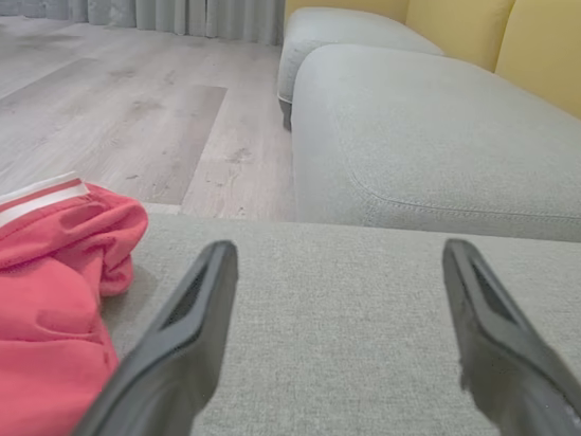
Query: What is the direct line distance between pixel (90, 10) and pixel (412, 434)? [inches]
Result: 153.5 inches
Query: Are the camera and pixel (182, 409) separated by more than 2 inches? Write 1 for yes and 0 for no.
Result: 1
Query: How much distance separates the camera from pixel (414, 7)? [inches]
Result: 100.6 inches
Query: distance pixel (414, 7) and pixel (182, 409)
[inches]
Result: 109.6 inches
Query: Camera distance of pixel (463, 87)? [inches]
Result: 42.8 inches
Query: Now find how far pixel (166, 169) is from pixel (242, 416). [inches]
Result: 51.1 inches
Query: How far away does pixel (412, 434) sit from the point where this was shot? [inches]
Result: 9.1 inches
